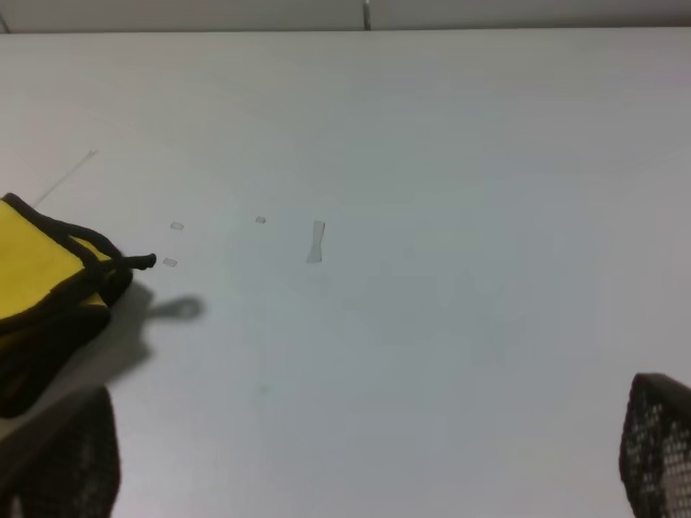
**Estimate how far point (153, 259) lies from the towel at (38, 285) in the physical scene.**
0.075 metres

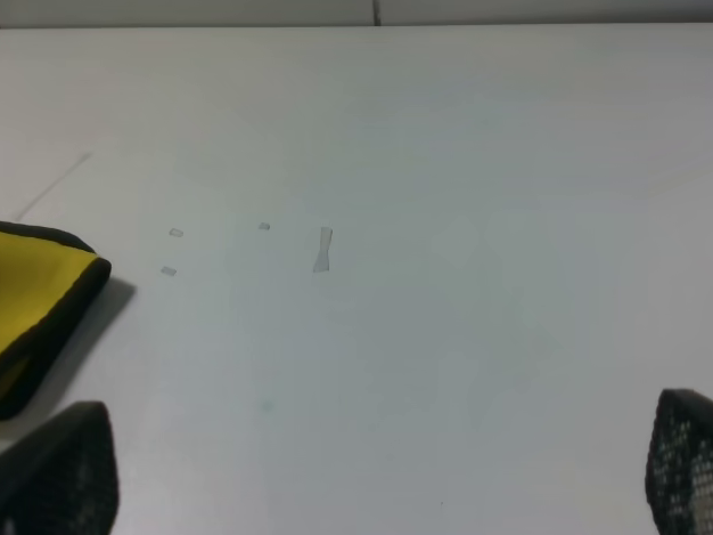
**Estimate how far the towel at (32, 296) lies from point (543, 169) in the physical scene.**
0.351 metres

